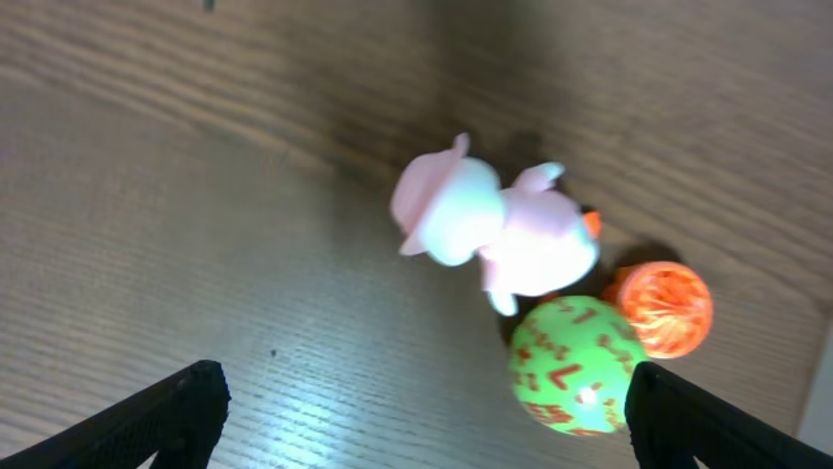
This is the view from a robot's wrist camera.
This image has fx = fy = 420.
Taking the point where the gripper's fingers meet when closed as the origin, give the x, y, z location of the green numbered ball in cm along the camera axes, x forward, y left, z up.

9.0, -7.0, -1.6

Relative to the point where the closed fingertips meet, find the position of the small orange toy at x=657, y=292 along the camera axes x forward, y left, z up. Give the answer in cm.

12.9, -12.8, 0.3

